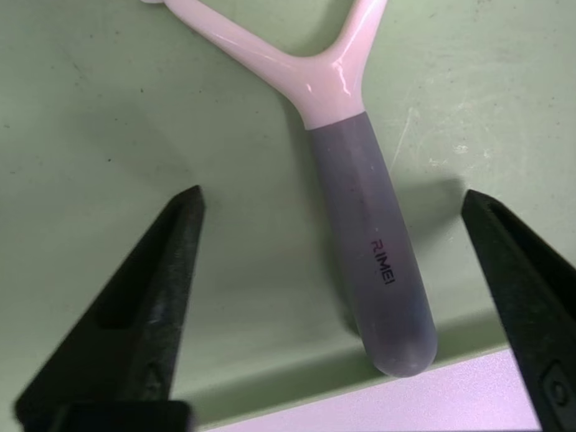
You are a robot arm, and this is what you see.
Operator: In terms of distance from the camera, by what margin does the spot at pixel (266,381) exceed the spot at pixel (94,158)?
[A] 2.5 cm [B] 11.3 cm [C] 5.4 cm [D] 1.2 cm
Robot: [A] 2.5 cm
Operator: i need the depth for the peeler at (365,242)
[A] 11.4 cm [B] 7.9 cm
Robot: [A] 11.4 cm
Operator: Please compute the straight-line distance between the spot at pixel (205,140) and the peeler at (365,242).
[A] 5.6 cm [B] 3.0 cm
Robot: [A] 5.6 cm
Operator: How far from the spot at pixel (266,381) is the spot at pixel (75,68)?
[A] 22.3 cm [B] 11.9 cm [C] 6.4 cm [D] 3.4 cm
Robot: [B] 11.9 cm
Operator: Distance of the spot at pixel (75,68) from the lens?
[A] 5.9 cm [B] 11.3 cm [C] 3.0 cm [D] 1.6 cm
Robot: [B] 11.3 cm
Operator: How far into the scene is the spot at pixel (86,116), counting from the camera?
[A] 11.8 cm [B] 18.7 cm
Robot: [A] 11.8 cm
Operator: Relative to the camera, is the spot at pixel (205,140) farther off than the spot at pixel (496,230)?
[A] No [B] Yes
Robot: [B] Yes
